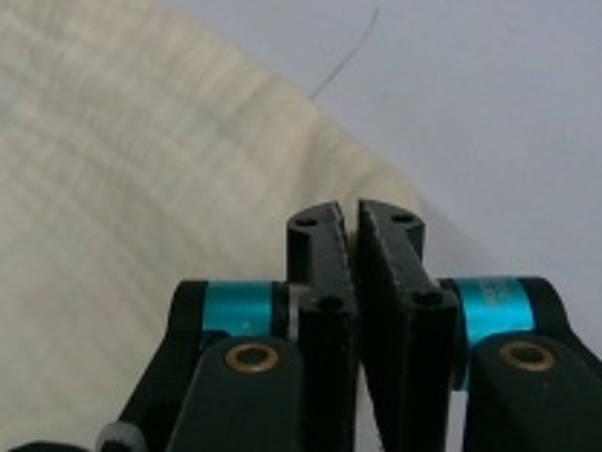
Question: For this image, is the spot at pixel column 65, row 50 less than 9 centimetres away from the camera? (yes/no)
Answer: no

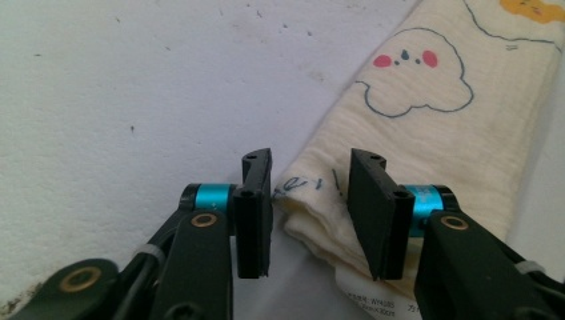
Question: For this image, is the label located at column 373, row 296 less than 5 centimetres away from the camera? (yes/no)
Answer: no

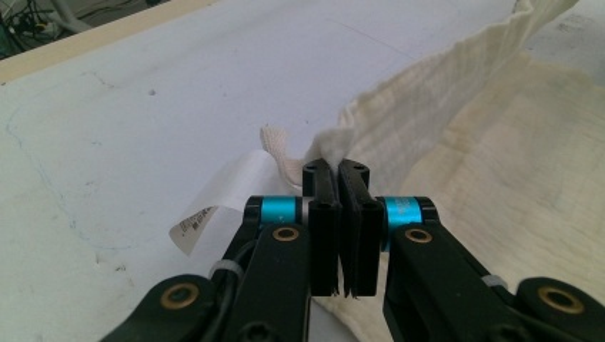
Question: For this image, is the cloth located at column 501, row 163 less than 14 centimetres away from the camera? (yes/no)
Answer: no

